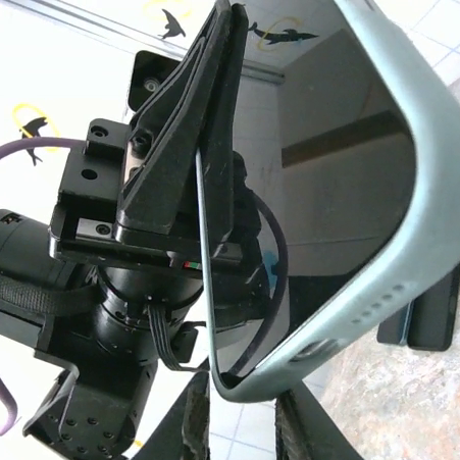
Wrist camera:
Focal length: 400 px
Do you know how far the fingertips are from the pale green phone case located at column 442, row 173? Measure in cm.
7.0 centimetres
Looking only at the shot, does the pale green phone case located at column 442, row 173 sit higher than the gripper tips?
yes
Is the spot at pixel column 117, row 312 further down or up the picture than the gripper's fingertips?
up
